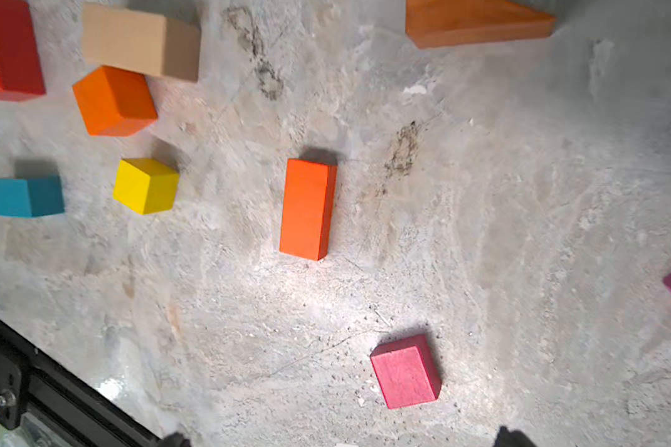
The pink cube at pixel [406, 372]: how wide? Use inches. 1.3 in
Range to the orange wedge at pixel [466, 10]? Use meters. The orange wedge at pixel [466, 10] sits about 0.180 m away.
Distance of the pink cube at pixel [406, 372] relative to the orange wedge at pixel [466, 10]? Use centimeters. Best guess: 16.4 cm.
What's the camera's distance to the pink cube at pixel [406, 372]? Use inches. Maybe 8.9 in.
